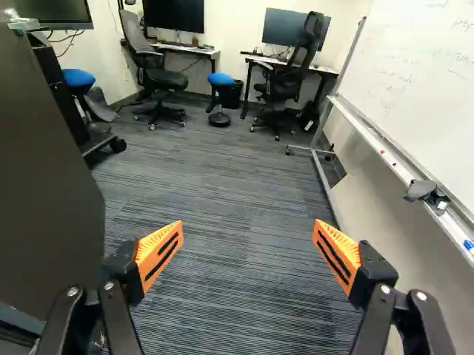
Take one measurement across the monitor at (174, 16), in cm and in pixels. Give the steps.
Real size ≈ 80.7 cm
Opposite edges: (144, 16), (204, 16)
Apparent size = 204 - 144 = 60 px
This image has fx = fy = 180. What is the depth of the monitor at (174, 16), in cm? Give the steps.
Depth = focal length · real size / apparent size = 180 · 80.7 / 60 = 242.1 cm
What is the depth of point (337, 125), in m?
2.099
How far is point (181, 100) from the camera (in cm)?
297.4
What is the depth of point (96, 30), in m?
1.886
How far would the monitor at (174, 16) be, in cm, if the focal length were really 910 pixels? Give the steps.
Depth = focal length · real size / apparent size = 910 · 80.7 / 60 = 1224.0 cm
